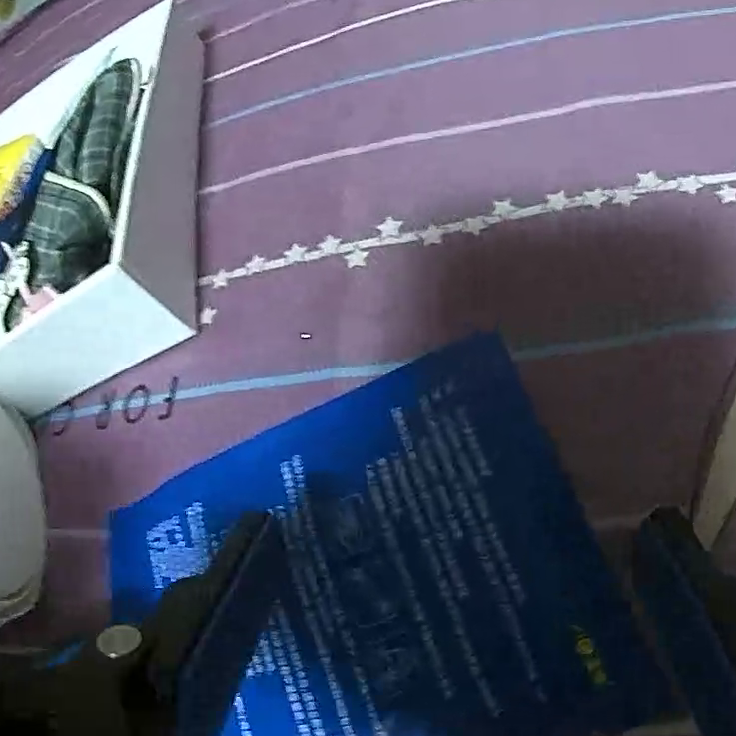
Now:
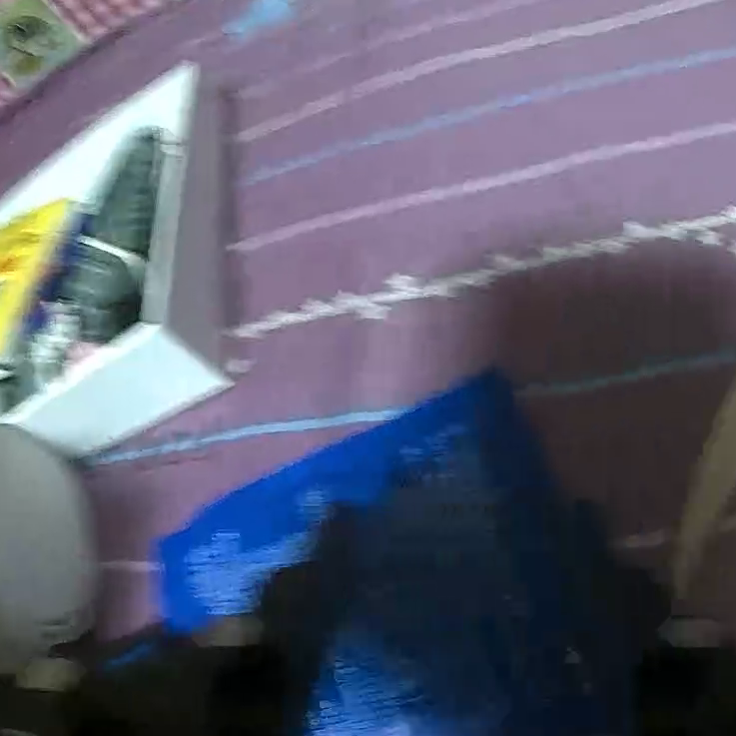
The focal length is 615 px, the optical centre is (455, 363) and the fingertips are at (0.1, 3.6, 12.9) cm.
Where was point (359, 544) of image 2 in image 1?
[339, 518]
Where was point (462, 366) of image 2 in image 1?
[454, 321]
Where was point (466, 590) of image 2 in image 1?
[459, 573]
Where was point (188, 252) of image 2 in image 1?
[158, 190]
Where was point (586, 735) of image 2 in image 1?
[596, 734]
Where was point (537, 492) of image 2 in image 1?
[539, 464]
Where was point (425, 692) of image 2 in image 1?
[414, 685]
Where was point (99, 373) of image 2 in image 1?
[57, 321]
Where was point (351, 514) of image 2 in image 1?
[329, 486]
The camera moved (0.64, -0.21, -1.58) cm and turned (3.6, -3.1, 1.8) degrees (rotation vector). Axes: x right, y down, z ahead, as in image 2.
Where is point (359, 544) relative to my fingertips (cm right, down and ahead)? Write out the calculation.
Match in image 1: (339, 518)
Lens distortion: small
With the camera's turn undone = (339, 518) rotated by (-3.6, 3.1, -1.8) degrees = (377, 561)
Parallax in x = 377 - 359 = 18 px
Pixels from centre = 377 - 455 = -78 px
Depth = (focal length * move right - pixels from centre * move ahead) / parallax = (615 * 0.64 - (-78) * (-1.58)) / 18 = (393.6 - 123.24) / 18 = 270.36 / 18 = 15.0 cm
Right of the camera ≈ -2.4 cm
Down from the camera ≈ 4.6 cm
From the fingertips = (right, down, depth) - fingertips = (-2.4, 4.6, 15.0) - (0.1, 3.6, 12.9) = (-2.5, 1.0, 2.1) cm
Between the fingers? no
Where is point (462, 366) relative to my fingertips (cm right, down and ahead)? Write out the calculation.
Match in image 1: (454, 321)
Lens distortion: small
With the camera's turn undone = (454, 321) rotated by (-3.6, 3.1, -1.8) degrees = (487, 359)
Parallax in x = 487 - 462 = 25 px
Pixels from centre = 487 - 455 = 32 px
Depth = (focal length * move right - pixels from centre * move ahead) / parallax = (615 * 0.64 - 32 * (-1.58)) / 25 = (393.6 - (-50.56)) / 25 = 444.16 / 25 = 17.8 cm
Right of the camera = (x - centre x) * depth / focal length = (462 - 455) * 17.8 / 615 = 0.2 cm
Down from the camera = (y - centre y) * depth / focal length = (366 - 363) * 17.8 / 615 = 0.1 cm
From the fingertips = (right, down, depth) - fingertips = (0.2, 0.1, 17.8) - (0.1, 3.6, 12.9) = (0.1, -3.5, 4.9) cm
Between the fingers? no
